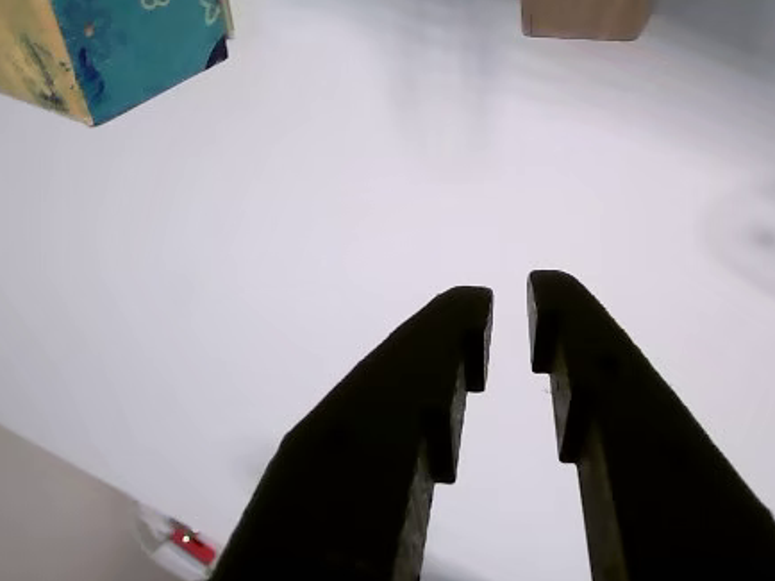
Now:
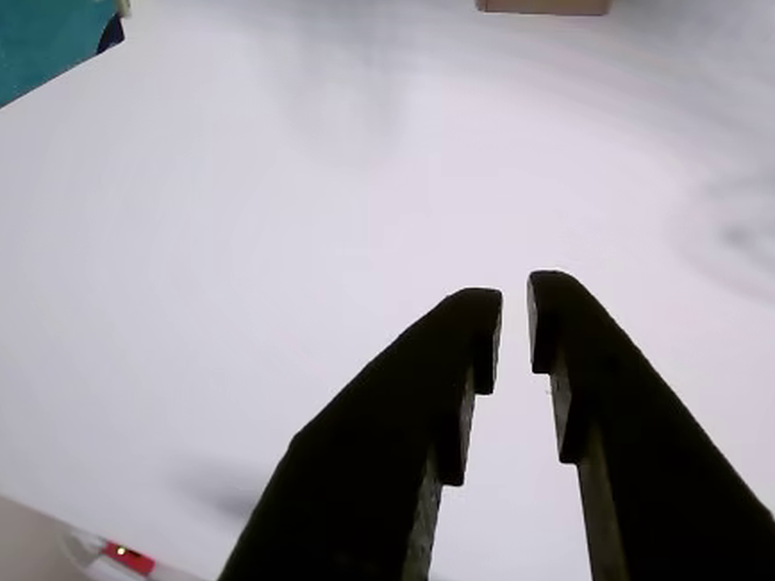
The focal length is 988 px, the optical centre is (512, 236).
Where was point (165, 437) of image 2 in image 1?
[254, 444]
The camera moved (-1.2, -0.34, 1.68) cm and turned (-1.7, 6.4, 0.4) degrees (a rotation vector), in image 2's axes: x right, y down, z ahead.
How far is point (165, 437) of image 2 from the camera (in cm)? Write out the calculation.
Match in image 1: (254, 444)
Lens distortion: too large to triangulate
Depth by eye ≈ 34.3 cm
